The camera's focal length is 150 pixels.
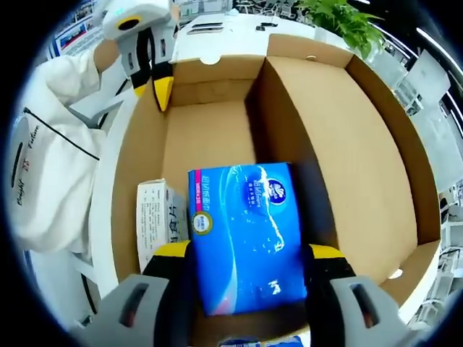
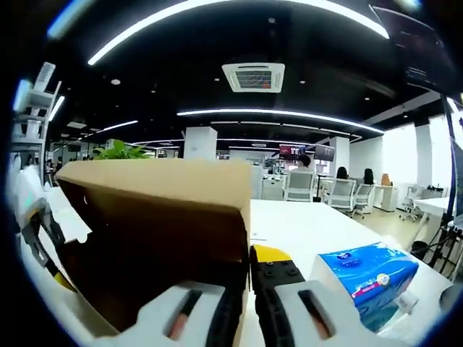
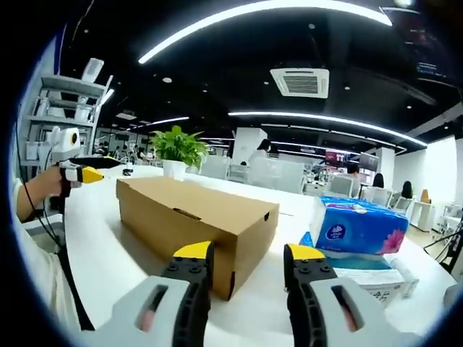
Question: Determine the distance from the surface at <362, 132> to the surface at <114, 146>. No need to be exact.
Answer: roughly 885 cm

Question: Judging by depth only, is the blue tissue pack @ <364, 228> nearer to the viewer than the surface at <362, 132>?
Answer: yes

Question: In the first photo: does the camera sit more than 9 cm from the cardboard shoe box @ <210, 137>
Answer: yes

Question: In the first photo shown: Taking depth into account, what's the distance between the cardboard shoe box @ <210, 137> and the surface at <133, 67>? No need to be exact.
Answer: roughly 15 cm

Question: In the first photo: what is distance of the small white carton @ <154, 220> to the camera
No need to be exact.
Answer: roughly 10 cm

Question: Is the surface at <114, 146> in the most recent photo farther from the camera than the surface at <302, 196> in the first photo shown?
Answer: yes

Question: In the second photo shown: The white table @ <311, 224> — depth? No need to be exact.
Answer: roughly 58 cm

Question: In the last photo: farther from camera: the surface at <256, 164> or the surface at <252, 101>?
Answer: the surface at <252, 101>

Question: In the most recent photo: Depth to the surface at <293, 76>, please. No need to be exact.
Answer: roughly 199 cm

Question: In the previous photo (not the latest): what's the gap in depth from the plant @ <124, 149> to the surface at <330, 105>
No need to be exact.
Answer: roughly 240 cm

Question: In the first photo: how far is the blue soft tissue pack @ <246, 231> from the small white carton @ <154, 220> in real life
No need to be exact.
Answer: roughly 7 cm

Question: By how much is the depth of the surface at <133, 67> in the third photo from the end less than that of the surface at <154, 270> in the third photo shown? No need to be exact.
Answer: 4 cm

